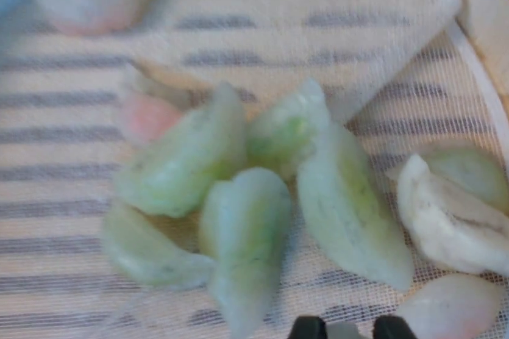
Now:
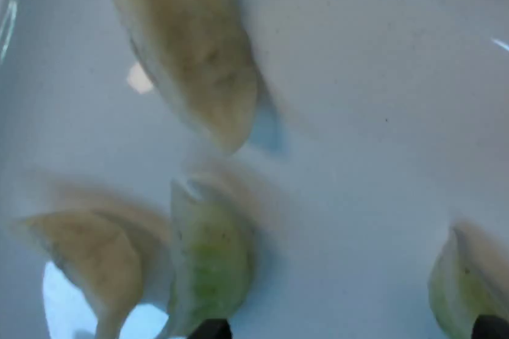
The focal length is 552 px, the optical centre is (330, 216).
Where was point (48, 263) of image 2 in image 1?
out of view
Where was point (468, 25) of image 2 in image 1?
out of view
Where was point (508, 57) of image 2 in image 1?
out of view
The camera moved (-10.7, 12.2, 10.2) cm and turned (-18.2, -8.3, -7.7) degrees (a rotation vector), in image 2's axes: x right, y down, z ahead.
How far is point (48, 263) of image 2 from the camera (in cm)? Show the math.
Same point in image 1: out of view, so can't triangulate
Depth ≈ 19.2 cm
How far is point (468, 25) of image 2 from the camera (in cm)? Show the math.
Same point in image 1: out of view, so can't triangulate
Depth ≈ 14.8 cm
